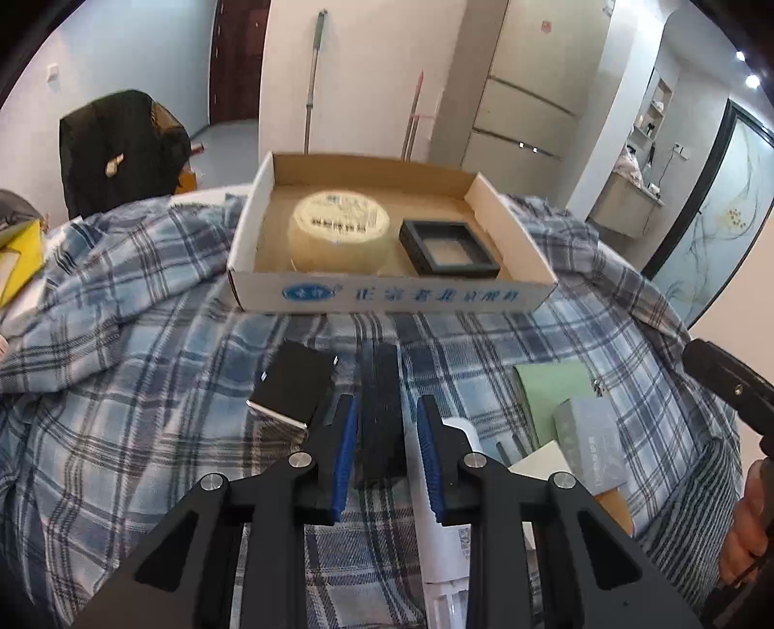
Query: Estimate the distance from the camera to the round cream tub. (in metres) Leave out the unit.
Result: 0.174
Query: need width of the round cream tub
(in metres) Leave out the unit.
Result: 0.065
